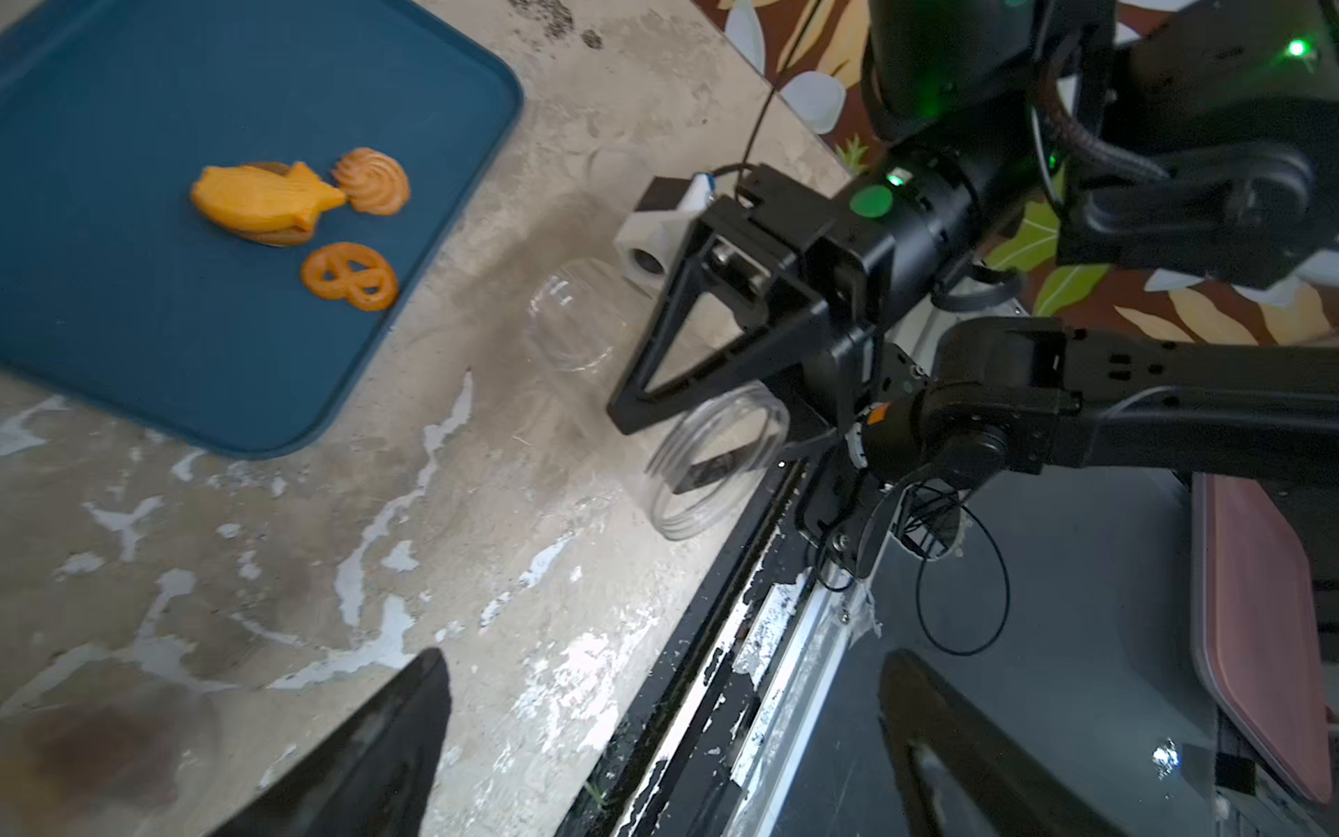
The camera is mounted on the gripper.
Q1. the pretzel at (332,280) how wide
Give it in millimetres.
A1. 33 millimetres

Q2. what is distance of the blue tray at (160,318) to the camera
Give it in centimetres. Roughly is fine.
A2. 24 centimetres

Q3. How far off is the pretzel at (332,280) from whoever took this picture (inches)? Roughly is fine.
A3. 11 inches

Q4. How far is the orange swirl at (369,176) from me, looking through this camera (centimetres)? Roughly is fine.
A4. 29 centimetres

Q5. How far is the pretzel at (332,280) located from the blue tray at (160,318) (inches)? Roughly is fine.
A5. 3 inches

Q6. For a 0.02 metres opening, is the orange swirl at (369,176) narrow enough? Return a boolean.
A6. False

